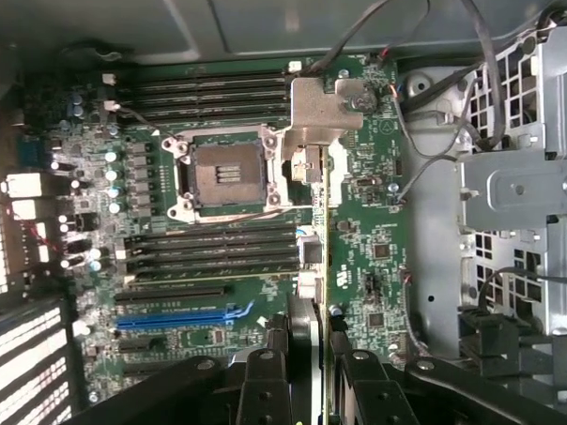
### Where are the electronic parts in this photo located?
They are inside an open metal computer case.

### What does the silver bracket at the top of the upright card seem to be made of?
It seems to be made of metal.

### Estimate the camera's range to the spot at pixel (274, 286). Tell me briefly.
0.308 meters from the camera.

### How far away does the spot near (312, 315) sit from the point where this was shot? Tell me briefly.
It's roughly 0.141 meters from the lens.

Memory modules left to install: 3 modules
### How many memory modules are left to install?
There are 3 modules left to install.

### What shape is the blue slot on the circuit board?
Long and narrow

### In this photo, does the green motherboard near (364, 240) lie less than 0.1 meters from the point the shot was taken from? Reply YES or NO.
NO

